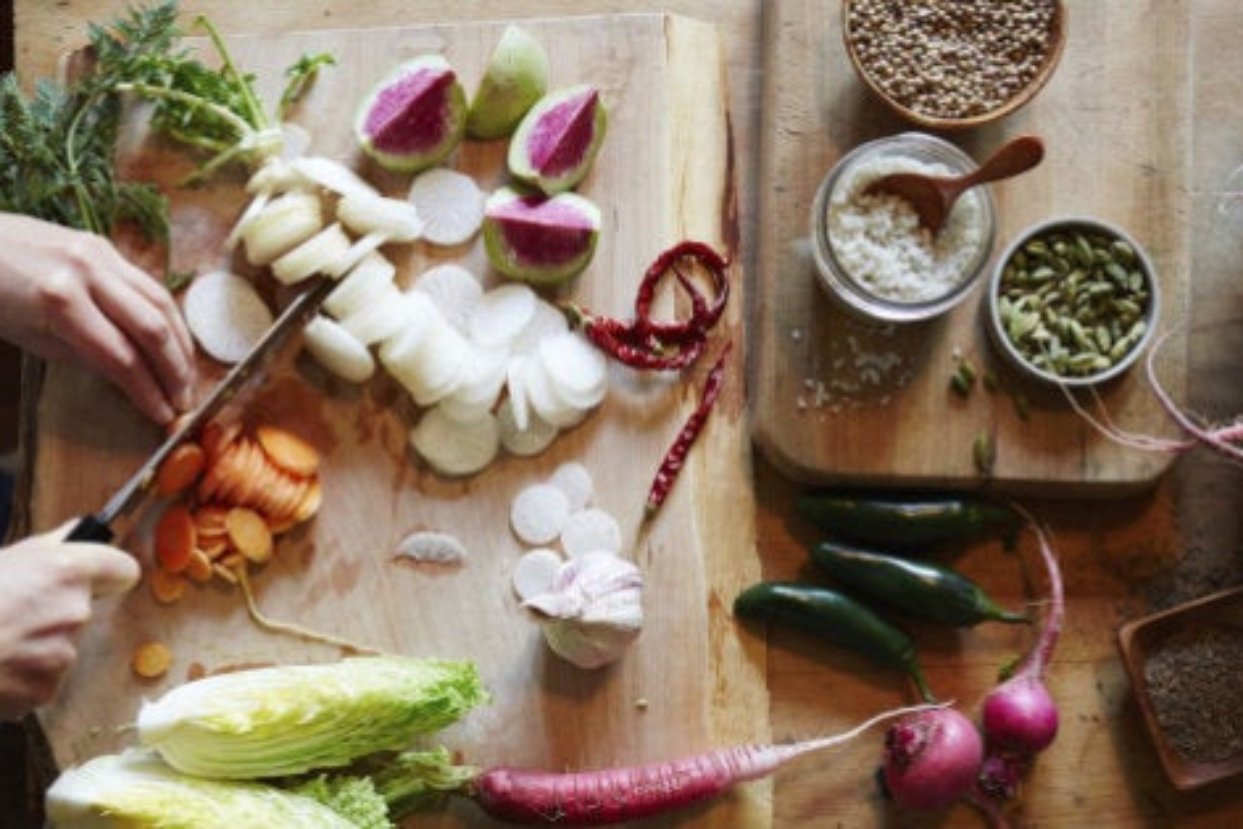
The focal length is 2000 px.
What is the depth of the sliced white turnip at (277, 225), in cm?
94.9
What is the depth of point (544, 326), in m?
0.97
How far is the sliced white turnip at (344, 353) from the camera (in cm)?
94.5
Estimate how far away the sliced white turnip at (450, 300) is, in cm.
96.8
